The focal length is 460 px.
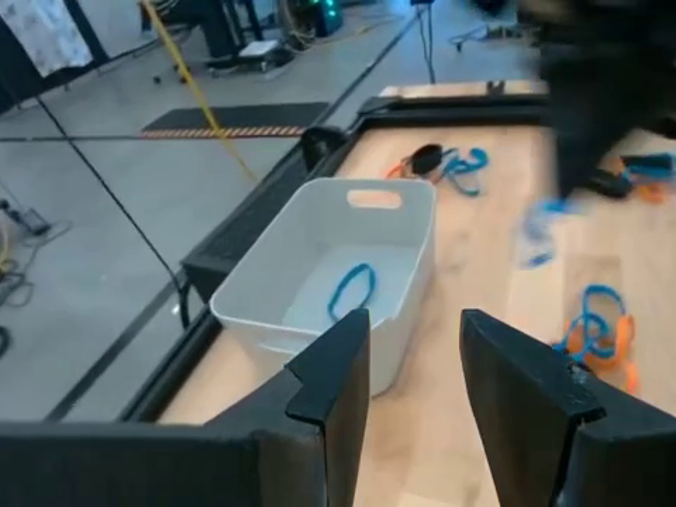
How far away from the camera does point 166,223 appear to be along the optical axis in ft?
7.979

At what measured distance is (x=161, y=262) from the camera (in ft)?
7.094

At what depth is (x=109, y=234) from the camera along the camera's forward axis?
248.0 cm

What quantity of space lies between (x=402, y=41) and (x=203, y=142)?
6.650 feet

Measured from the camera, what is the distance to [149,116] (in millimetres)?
3854

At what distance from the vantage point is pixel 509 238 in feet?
1.486

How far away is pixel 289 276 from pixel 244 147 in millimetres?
2657

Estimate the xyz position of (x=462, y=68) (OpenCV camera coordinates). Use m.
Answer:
(0.875, -1.297, 3.139)

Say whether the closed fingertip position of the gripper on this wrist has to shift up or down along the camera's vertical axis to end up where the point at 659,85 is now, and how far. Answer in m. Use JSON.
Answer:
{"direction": "up", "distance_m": 0.100}

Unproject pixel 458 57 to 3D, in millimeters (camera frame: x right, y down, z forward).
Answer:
(899, -1463, 3339)

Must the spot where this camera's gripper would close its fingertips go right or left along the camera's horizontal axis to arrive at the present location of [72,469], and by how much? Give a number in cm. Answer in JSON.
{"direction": "left", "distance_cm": 4.0}

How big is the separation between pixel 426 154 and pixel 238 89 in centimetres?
368.7

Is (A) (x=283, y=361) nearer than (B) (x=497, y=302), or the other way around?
(A) (x=283, y=361)

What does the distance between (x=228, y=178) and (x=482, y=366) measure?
2.700m

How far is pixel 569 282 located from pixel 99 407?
1610 mm

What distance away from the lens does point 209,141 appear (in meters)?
3.163

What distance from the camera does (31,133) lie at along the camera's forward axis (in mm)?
4164

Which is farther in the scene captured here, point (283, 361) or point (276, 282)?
point (276, 282)

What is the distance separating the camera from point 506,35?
343.7cm

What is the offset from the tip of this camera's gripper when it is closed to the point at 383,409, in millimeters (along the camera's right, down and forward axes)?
(15, 96, 229)

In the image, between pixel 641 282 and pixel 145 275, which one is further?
pixel 145 275

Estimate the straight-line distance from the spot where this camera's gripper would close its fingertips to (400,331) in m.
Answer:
0.238

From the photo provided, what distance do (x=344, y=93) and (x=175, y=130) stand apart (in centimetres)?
127.3

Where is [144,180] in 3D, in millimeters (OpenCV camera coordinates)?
(-1181, -444, 2901)

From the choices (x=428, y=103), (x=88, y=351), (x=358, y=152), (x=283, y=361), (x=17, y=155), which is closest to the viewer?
(x=283, y=361)

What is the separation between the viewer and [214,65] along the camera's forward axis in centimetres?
440.7

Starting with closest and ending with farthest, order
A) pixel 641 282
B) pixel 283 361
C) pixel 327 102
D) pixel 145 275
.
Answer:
pixel 283 361
pixel 641 282
pixel 145 275
pixel 327 102
